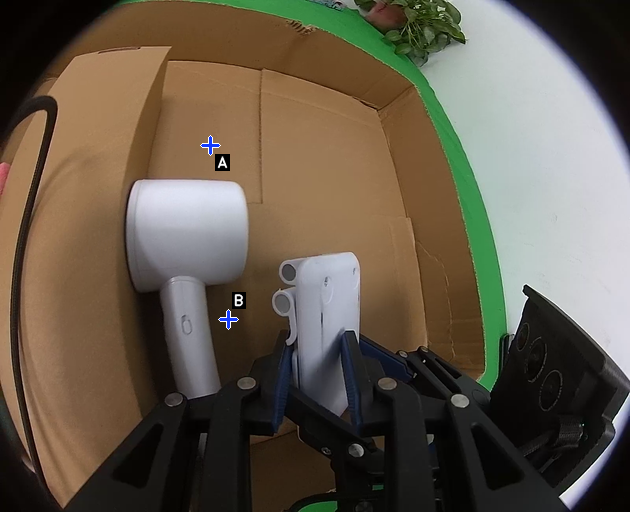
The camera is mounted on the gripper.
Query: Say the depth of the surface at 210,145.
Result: 143 millimeters.
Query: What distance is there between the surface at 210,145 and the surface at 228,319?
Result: 120 millimeters.
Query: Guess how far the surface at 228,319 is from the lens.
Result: 138 millimeters.
